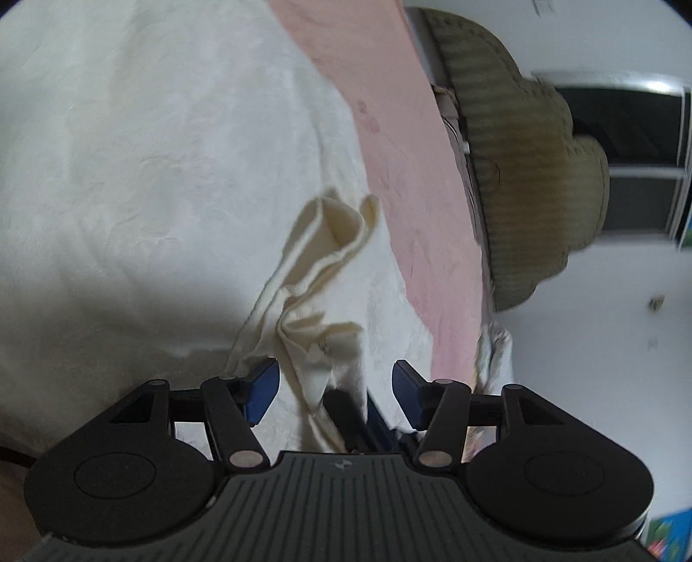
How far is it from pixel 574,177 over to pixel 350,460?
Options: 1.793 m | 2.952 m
1.793 m
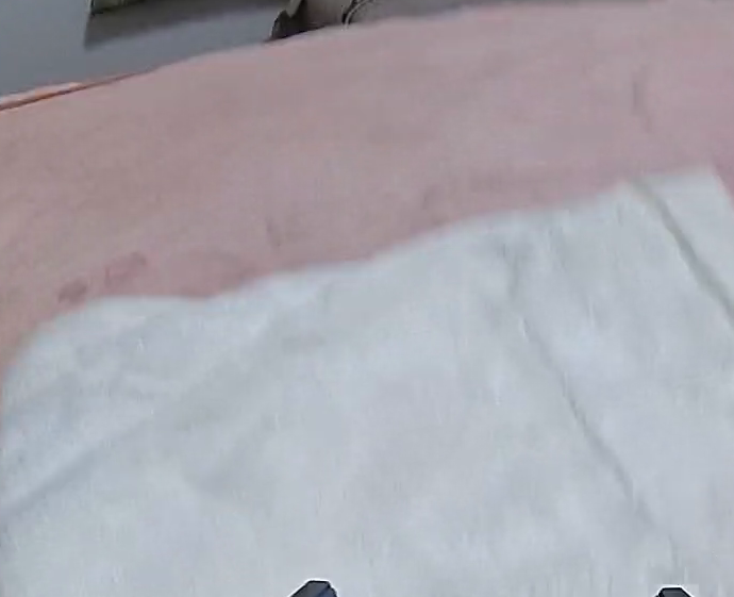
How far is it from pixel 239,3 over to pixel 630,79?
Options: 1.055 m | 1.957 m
1.055 m
